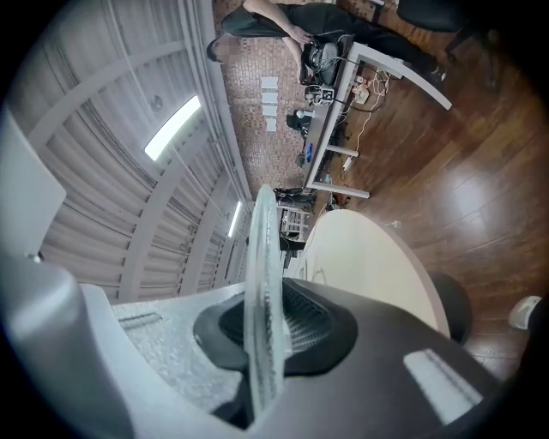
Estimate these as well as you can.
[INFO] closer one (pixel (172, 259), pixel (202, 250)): pixel (172, 259)
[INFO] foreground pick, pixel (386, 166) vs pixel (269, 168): pixel (386, 166)
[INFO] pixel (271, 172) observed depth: 3.7 m
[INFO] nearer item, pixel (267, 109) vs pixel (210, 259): pixel (267, 109)
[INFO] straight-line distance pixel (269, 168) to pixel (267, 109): 1.7 m
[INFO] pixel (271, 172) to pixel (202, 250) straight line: 2.8 m
